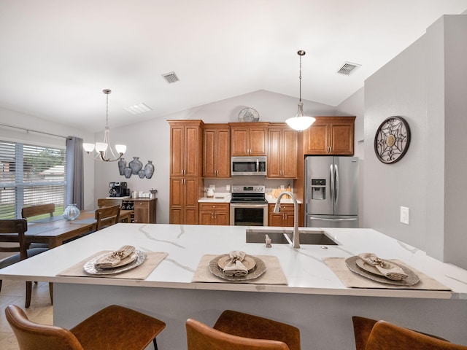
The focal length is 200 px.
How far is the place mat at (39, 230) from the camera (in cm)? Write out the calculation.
Endpoints: (27, 229), (58, 227)
Actual span ≈ 34.8 cm
Span in the image = √((58 − 27)² + (229 − 227)²) = 31 px
Depth = focal length × actual span / span in the image = 200 × 34.8 / 31 = 224.5 cm
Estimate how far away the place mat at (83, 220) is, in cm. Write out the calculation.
Endpoints: (72, 222), (96, 220)
Actual span ≈ 29.9 cm
Span in the image = √((96 − 72)² + (222 − 220)²) = 24 px
Depth = focal length × actual span / span in the image = 200 × 29.9 / 24 = 249.2 cm
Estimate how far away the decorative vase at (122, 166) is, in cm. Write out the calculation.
Endpoints: (122, 158), (122, 175)
Actual span ≈ 40.8 cm
Span in the image = 175 − 158 = 17 px
Depth = focal length × actual span / span in the image = 200 × 40.8 / 17 = 480.0 cm
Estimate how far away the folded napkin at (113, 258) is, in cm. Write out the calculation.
Endpoints: (97, 268), (135, 248)
Actual span ≈ 23.0 cm
Span in the image = √((135 − 97)² + (268 − 248)²) = 43 px
Depth = focal length × actual span / span in the image = 200 × 23.0 / 43 = 107.0 cm
